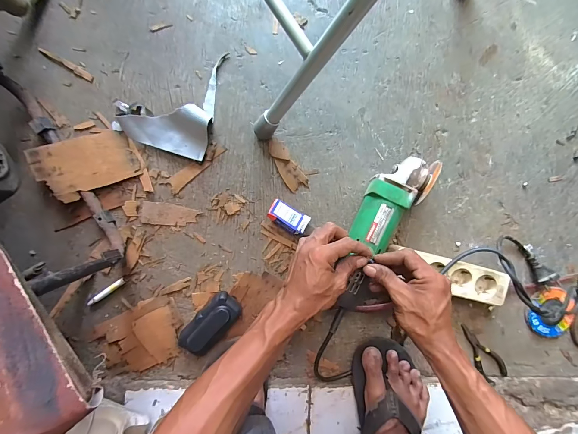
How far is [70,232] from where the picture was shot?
1.515 feet

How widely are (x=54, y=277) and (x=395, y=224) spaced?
42.6 cm

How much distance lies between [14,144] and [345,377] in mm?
653

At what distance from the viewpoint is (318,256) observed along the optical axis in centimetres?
37.5

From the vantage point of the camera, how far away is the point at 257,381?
33.2 centimetres

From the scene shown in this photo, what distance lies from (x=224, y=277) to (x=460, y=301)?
1.357ft

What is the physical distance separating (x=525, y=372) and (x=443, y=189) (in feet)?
1.221

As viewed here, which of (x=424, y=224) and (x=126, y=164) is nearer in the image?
(x=126, y=164)

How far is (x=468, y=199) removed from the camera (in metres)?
0.513

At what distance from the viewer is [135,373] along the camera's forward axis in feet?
1.571

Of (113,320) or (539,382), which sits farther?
(539,382)

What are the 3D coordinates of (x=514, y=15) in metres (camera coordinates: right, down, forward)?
(0.386, -0.344, 0.504)

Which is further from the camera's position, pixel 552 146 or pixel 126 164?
pixel 552 146

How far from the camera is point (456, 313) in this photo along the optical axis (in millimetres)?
521

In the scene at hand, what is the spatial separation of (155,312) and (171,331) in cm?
4.1

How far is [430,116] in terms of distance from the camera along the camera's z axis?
50.0 centimetres

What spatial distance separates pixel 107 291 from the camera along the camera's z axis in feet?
1.509

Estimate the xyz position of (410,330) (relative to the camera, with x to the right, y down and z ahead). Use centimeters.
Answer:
(14.9, 13.9, 36.1)

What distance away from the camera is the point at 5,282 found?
22.6cm

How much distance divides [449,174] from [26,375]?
592mm

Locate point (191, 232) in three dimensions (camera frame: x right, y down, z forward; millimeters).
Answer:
(-159, 26, 477)
